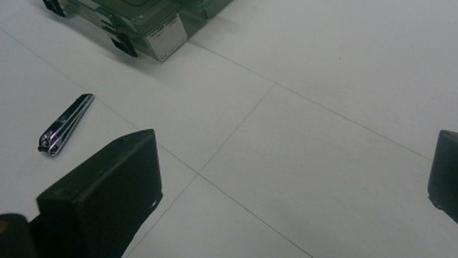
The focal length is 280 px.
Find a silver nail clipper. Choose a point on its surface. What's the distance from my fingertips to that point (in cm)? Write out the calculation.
Where the fingertips would meet: pixel (288, 142), depth ~ 11.2 cm
Silver nail clipper: pixel (52, 139), depth ~ 20.0 cm
Forward = object depth - fingertip depth = 20.0 - 11.2 = 8.8 cm
Right of the fingertips ~ -16.7 cm
Down from the fingertips ~ 0.3 cm
Straight-line distance = sqrt(forward**2 + right**2 + down**2) = sqrt(8.8**2 + (-16.7)**2 + 0.3**2) = 18.9 cm
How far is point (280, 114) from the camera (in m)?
0.21
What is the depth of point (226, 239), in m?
0.17
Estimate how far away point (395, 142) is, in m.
0.19
